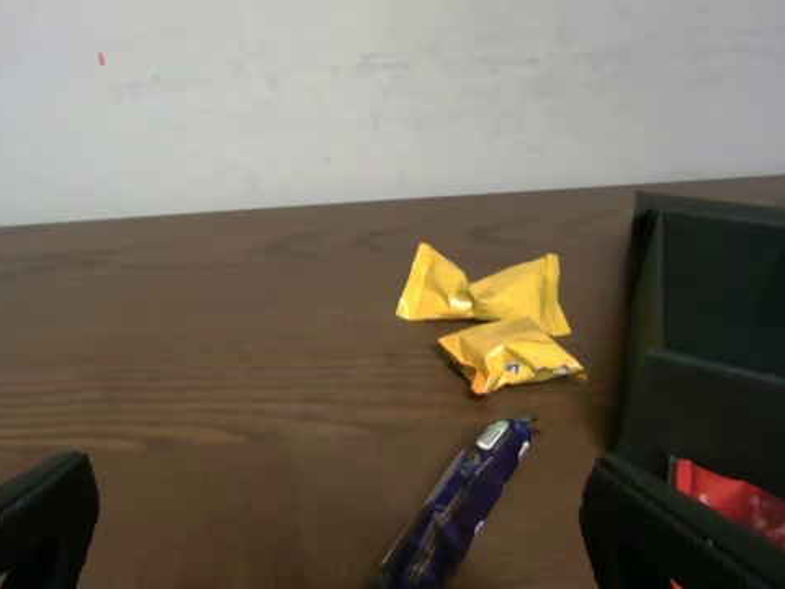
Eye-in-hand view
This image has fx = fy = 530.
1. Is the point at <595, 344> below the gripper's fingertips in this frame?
no
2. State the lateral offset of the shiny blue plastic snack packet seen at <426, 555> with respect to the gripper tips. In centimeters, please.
right by 3.8 cm
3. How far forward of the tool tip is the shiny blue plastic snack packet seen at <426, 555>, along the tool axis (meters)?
0.076 m
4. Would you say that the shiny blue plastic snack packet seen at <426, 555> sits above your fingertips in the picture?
no
